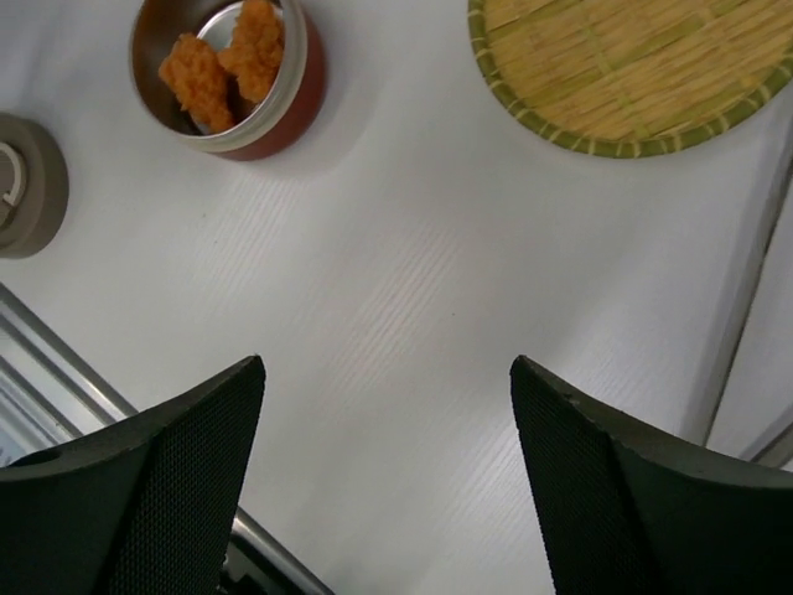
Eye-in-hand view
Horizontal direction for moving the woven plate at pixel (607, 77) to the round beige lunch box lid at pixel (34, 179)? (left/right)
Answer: Left
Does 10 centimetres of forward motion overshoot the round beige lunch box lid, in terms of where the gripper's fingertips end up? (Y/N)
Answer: N
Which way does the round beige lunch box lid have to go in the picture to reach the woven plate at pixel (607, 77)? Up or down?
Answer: Up
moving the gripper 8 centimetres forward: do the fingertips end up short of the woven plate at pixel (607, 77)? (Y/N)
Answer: Y
